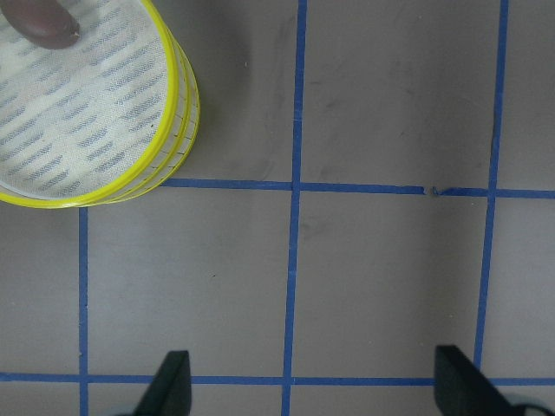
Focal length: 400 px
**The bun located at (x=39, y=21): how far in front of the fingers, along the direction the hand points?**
Looking down the gripper's axis, the fingertips are behind the bun located at (x=39, y=21) by 18.7 centimetres.

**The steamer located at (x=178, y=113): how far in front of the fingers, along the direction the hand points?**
Looking down the gripper's axis, the fingertips are behind the steamer located at (x=178, y=113) by 21.2 centimetres.

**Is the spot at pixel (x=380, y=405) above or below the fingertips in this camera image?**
In the camera image, the spot at pixel (x=380, y=405) is below the fingertips.

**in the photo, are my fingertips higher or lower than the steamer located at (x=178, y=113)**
In the photo, the fingertips appear lower than the steamer located at (x=178, y=113).

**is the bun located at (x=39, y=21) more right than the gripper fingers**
no

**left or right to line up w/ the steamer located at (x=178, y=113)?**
Relative to the end effector, the steamer located at (x=178, y=113) falls on the left.

